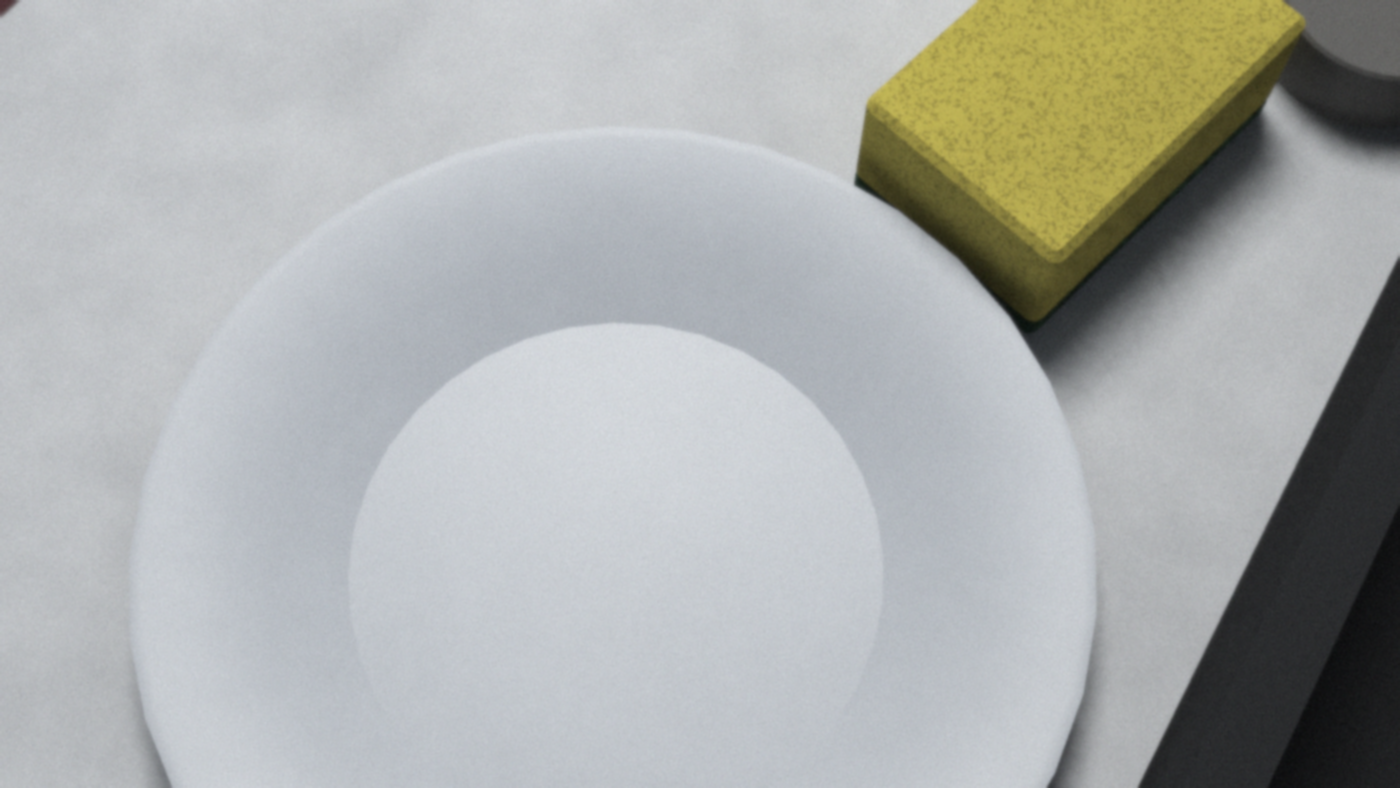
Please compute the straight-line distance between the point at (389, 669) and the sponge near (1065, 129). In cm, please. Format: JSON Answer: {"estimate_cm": 19.3}
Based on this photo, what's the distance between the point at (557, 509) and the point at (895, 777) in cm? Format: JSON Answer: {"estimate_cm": 9.7}
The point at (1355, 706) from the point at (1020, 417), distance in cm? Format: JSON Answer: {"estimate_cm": 9.6}
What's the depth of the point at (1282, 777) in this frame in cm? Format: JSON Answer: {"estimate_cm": 42.4}
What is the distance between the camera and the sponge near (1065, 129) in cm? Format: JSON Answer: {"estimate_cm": 44.4}
